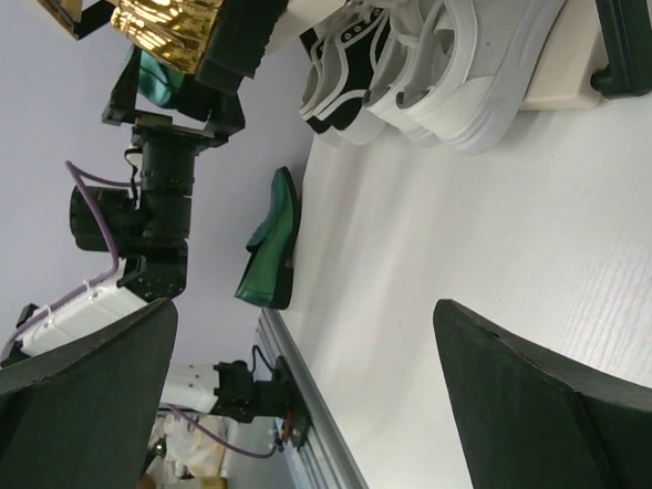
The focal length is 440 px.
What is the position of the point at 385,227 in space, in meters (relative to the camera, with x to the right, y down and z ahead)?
(0.079, -0.023, 0.577)

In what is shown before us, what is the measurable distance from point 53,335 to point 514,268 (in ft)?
1.74

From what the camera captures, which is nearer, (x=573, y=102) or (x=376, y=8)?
(x=573, y=102)

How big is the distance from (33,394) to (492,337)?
96 millimetres

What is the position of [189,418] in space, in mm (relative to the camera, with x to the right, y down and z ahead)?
(-227, 292, 713)

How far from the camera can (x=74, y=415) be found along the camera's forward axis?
8.3 centimetres

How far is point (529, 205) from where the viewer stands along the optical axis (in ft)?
1.19

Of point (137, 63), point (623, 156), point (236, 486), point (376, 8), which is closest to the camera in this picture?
point (623, 156)

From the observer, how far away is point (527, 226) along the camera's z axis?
36.2 cm

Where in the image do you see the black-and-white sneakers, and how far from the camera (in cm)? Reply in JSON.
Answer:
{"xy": [332, 69], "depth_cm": 55.2}

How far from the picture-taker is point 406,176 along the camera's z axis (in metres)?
0.55

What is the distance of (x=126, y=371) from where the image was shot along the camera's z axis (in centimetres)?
10.6

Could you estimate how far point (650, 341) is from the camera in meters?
0.26

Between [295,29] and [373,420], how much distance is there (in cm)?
44.2

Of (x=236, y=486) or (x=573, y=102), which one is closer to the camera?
(x=573, y=102)

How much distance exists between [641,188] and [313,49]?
44.5 centimetres

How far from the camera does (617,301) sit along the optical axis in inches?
11.23

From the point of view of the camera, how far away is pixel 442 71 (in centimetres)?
38.1
